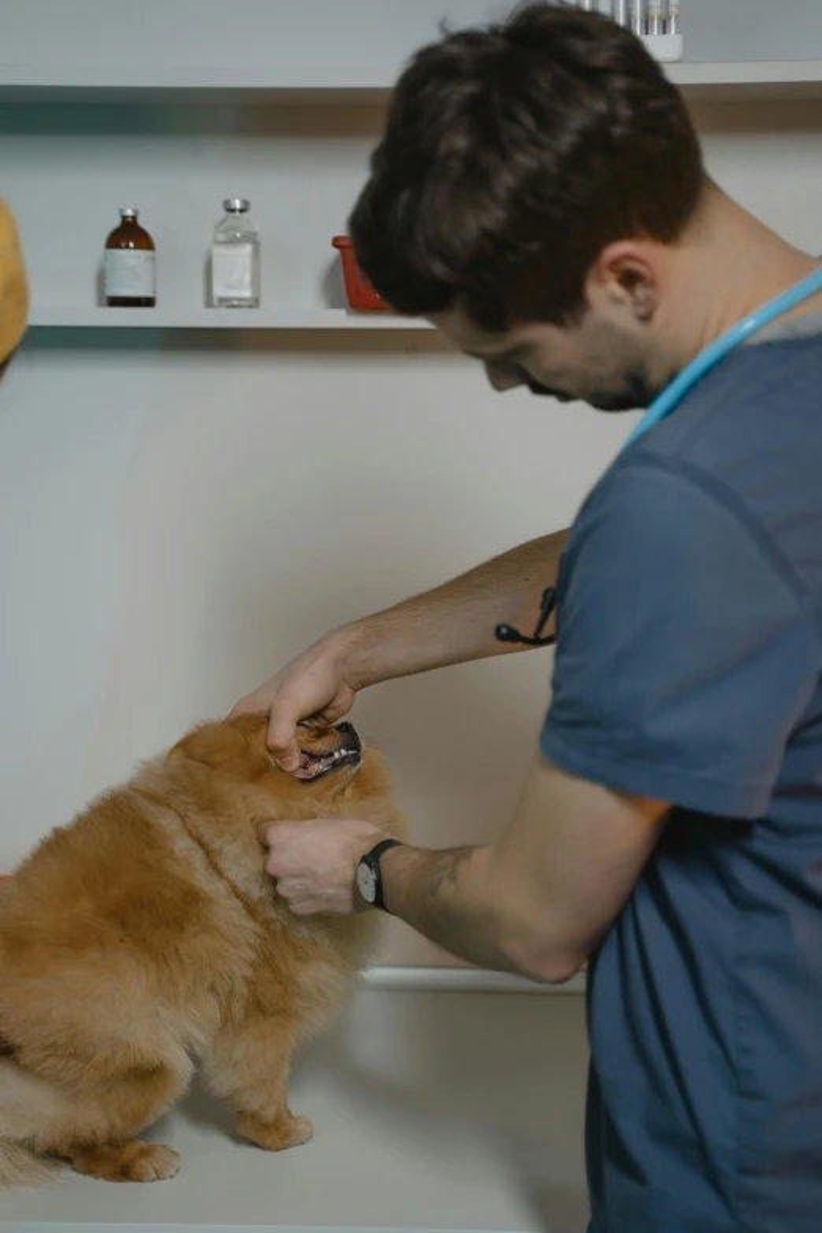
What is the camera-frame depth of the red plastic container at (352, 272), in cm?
171.5
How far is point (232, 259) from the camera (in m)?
1.773
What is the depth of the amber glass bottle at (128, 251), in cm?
173.9
